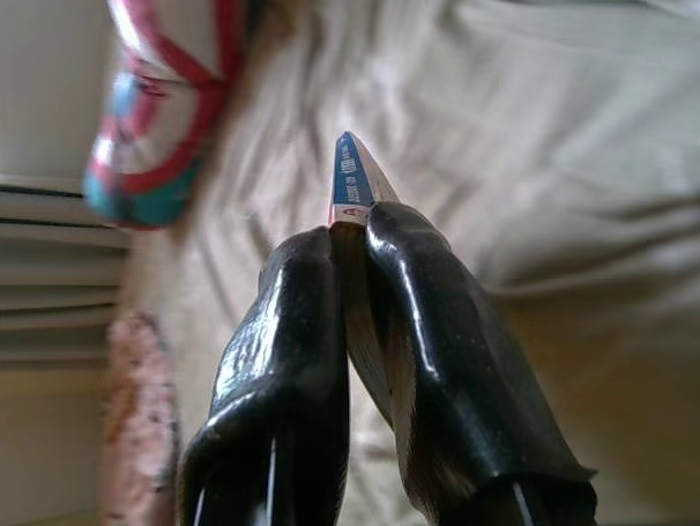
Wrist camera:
Prompt: Say the depth of point 341,183.
Response: 4.6 in

Prompt: Tell me the distance from the viewpoint to point 357,224.
Response: 3.7 in

Prompt: Point 670,79 is how far from the camera?
Response: 7.9 in

Prompt: Answer this for the image: point 350,222 closer to the camera than point 492,209? (Y/N)
Response: Y

Prompt: Give me the direct distance from point 176,210 to point 214,267.
Response: 6.8 in

Prompt: how far point 350,222 from point 341,183
Response: 1.0 in

Prompt: What's the range from the camera to point 176,210?
Response: 36.3 in

